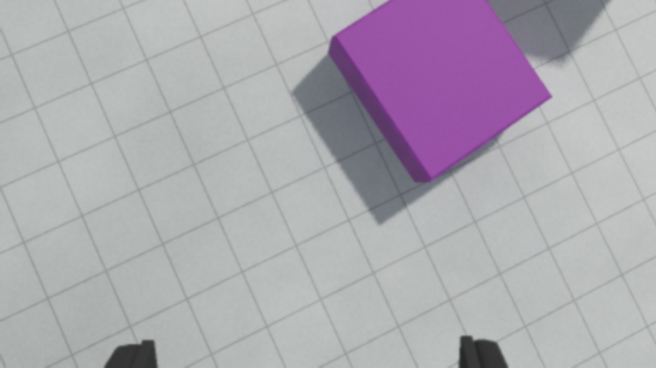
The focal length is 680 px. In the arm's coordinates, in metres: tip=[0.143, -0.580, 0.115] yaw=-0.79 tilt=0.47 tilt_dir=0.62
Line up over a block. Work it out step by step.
Block: pixel (437, 71)
Where the gripper would land: (303, 290)
Gap right in the image ≈ 0.033 m
Gap up in the image ≈ 0.056 m
Image right, in the arm's axes = (cos(yaw), sin(yaw)) = (cos(-0.79), sin(-0.79)) = (0.704, -0.710)
Image up, in the arm's axes = (-sin(yaw), cos(yaw)) = (0.710, 0.704)
Move = gap right * image right + gap up * image up = 0.033 * (0.704, -0.710) + 0.056 * (0.710, 0.704) = (0.063, 0.016) m
Target = tip + move = (0.143, -0.580) + (0.063, 0.016) = (0.206, -0.564) m
Distance to move = sqrt(0.063^2 + 0.016^2) = 0.065 m
Lined up already (within 0.02 m)? 0.065 >= 0.02, so no
